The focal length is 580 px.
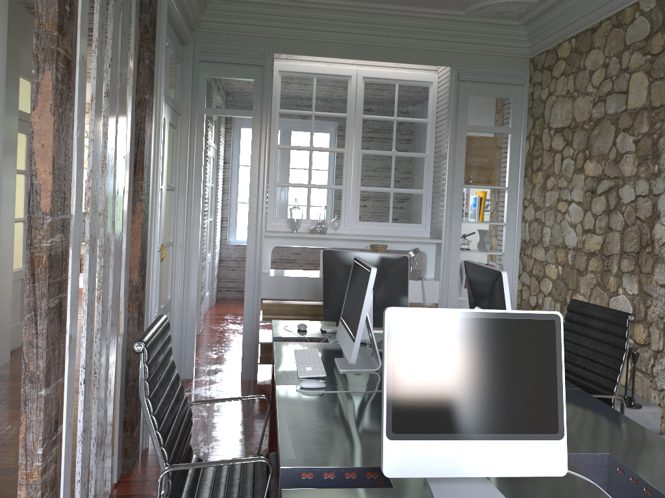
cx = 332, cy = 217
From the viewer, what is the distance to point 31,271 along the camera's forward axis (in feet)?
5.63

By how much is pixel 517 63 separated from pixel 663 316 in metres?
2.54

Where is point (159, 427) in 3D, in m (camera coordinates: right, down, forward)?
(-0.53, 0.65, 1.78)

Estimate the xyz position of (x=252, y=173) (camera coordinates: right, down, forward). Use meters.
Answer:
(-0.64, -0.35, 4.64)

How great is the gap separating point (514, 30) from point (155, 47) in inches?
118

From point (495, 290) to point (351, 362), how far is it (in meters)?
0.72

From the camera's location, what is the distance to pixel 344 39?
464 centimetres

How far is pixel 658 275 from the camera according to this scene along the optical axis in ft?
10.4

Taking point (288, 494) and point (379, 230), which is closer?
point (288, 494)

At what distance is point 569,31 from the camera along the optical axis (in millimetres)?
4180

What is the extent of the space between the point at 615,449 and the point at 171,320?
3353 mm

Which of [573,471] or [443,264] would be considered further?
[443,264]

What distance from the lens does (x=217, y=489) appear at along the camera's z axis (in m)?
2.05

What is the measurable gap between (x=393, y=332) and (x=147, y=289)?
2.11 metres

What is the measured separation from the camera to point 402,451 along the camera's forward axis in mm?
1432

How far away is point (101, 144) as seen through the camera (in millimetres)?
2418

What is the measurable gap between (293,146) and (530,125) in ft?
6.63

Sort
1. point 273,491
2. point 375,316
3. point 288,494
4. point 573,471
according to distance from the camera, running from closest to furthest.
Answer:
point 288,494 → point 573,471 → point 273,491 → point 375,316

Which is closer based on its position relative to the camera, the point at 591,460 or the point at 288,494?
the point at 288,494

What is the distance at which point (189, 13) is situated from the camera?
163 inches

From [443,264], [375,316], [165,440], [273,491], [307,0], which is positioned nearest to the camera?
[165,440]

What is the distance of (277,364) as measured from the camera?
2597mm

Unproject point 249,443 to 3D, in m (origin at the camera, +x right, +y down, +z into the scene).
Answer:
(-0.50, 1.37, 3.46)
